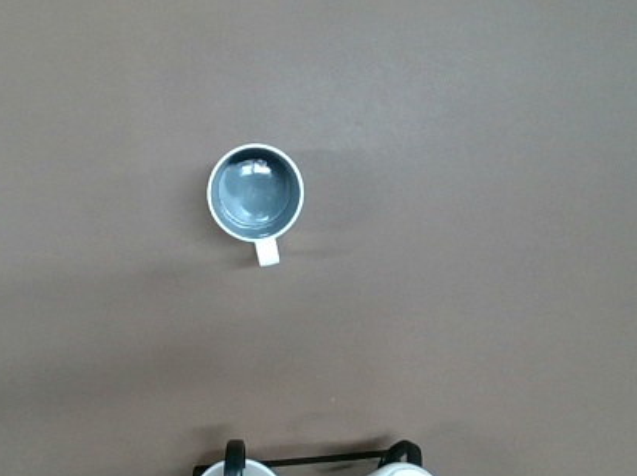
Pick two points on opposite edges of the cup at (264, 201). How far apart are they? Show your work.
Physical span ≈ 9.1 cm
Opposite edges: (220, 159), (289, 225)
Apparent span = √((289 − 220)² + (225 − 159)²) = 95 px
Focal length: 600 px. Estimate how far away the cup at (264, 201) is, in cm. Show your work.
Depth = focal length × physical span ÷ apparent span = 600 × 9.1 ÷ 95 = 57.5 cm
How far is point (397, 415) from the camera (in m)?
0.645
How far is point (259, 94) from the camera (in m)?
0.583
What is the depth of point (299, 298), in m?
0.622
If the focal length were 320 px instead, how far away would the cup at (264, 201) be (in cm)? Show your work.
Depth = focal length × physical span ÷ apparent span = 320 × 9.1 ÷ 95 = 30.7 cm
